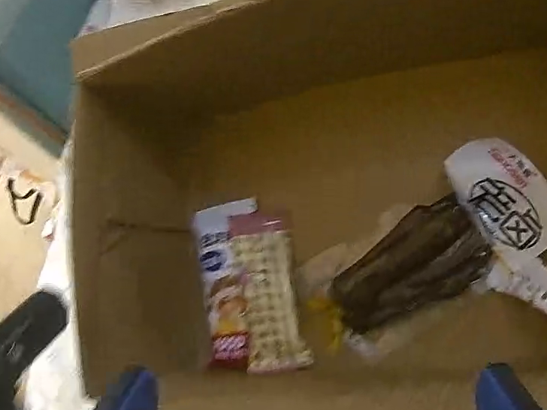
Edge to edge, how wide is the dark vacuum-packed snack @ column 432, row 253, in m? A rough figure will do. roughly 0.04 m
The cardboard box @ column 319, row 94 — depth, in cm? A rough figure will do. I'd say 28 cm.
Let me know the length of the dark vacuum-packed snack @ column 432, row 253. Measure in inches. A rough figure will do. I'd put the dark vacuum-packed snack @ column 432, row 253 at 3 in.
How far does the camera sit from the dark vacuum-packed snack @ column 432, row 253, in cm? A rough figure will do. Around 24 cm.
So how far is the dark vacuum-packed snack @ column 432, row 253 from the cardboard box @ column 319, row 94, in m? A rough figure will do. Estimated: 0.12 m.
